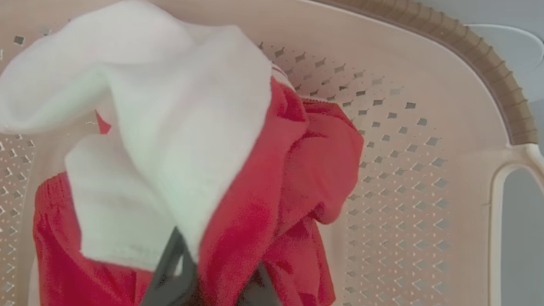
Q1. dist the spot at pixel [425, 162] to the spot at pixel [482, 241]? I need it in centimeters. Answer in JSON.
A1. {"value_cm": 4.7}

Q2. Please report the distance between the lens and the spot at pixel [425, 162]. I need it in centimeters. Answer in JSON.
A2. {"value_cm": 21.0}

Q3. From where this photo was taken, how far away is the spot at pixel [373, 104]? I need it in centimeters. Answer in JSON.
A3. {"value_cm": 22.1}

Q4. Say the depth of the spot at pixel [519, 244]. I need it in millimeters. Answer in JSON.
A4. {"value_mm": 408}

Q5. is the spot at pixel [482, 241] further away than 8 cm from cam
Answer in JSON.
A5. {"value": true}

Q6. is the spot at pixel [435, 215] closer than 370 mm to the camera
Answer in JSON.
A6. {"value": true}

